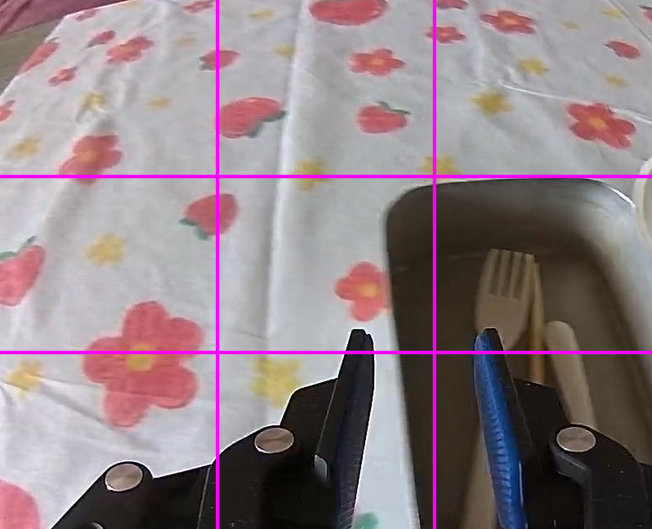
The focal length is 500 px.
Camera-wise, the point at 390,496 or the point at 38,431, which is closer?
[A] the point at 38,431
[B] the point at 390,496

[B]

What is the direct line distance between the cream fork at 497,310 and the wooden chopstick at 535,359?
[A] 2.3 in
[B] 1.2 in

[B]

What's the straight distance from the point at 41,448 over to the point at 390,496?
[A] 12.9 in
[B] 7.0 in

[B]

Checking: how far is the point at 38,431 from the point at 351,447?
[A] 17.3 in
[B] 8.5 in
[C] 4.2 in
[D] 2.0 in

[B]

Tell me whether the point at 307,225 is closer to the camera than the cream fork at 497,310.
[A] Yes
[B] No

[B]

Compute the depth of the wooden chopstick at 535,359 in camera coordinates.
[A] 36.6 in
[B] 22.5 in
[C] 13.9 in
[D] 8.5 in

[D]

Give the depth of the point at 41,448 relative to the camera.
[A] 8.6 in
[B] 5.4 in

[A]

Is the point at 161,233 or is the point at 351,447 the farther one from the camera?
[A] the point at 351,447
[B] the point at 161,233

[B]

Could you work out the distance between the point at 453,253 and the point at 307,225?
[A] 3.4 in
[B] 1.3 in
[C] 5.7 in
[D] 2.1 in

[A]

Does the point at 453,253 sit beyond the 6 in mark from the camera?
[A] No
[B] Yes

[B]

